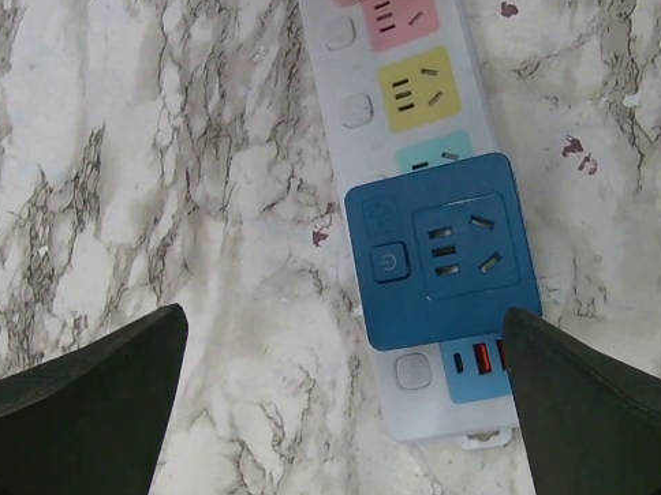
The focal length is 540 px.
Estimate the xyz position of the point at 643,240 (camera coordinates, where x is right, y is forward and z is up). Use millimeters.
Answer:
(143, 234, 3)

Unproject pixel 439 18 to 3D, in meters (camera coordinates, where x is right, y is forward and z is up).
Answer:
(0.051, 0.248, 0.108)

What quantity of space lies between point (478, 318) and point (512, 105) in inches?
5.37

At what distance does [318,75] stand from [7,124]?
249 mm

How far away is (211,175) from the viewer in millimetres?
322

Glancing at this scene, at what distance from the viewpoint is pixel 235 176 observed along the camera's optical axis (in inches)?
12.44

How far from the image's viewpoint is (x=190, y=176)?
328 millimetres

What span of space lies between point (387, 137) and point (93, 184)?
0.679ft

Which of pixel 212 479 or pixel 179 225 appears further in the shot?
pixel 179 225

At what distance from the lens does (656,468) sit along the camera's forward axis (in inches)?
2.69

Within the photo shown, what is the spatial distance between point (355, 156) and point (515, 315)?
0.142 meters

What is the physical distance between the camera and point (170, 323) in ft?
0.462

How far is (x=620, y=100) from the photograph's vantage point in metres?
0.243

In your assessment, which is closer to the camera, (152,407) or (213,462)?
(152,407)

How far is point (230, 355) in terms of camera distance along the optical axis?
1.005ft

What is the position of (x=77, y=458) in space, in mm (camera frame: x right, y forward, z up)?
(-45, 97, -37)

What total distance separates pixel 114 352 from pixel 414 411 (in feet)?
0.505

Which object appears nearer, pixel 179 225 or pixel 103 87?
pixel 179 225

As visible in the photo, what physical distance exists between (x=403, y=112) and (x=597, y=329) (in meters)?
0.135

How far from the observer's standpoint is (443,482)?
0.841ft

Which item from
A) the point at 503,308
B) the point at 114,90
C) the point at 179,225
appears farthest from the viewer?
the point at 114,90

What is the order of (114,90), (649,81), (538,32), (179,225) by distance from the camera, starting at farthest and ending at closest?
(114,90) → (179,225) → (538,32) → (649,81)

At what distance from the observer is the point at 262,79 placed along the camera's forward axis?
315 mm
